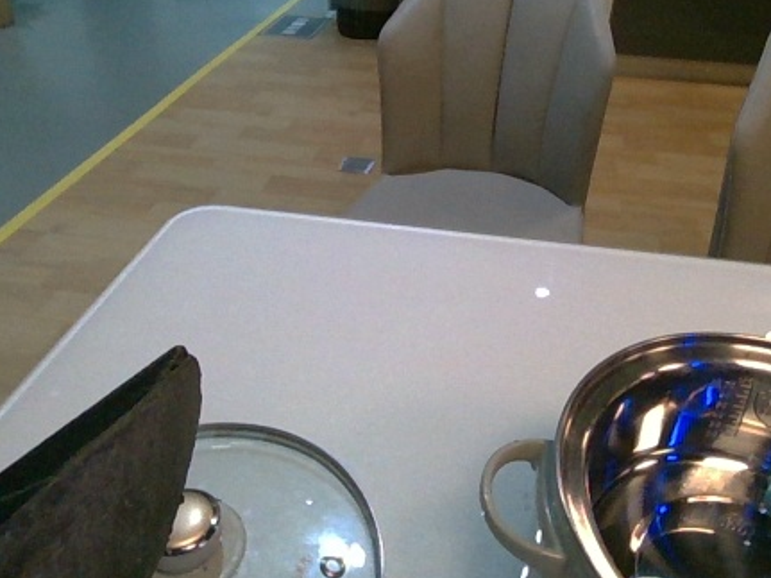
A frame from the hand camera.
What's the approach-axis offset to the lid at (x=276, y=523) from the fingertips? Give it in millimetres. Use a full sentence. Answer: Looking down the gripper's axis, the fingertips are behind the lid at (x=276, y=523) by 238 millimetres.
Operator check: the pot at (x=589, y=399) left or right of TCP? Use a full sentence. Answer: Relative to the end effector, the pot at (x=589, y=399) falls on the right.
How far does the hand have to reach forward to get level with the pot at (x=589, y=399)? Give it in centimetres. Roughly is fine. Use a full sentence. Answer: Projected onto the approach axis, the distance from the fingertips to the pot at (x=589, y=399) comes to 22 centimetres.
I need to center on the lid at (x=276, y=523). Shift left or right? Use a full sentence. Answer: Relative to the end effector, the lid at (x=276, y=523) falls on the left.
